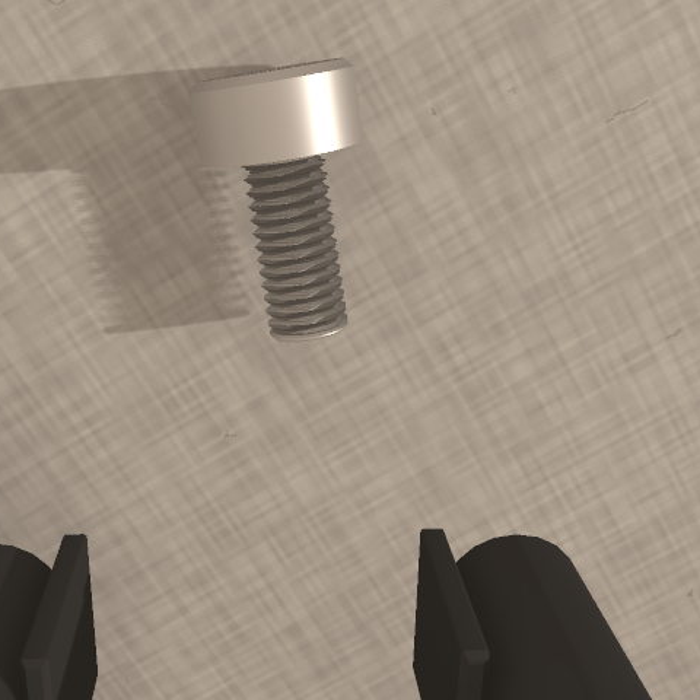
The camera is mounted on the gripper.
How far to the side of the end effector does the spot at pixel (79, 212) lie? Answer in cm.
3.5 centimeters to the left
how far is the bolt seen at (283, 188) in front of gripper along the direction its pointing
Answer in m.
approx. 0.093 meters
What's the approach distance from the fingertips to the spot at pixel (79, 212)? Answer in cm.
approx. 11.4 centimeters
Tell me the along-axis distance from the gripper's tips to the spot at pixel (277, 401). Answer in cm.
approx. 11.2 centimeters
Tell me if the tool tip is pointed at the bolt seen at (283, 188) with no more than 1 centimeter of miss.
no
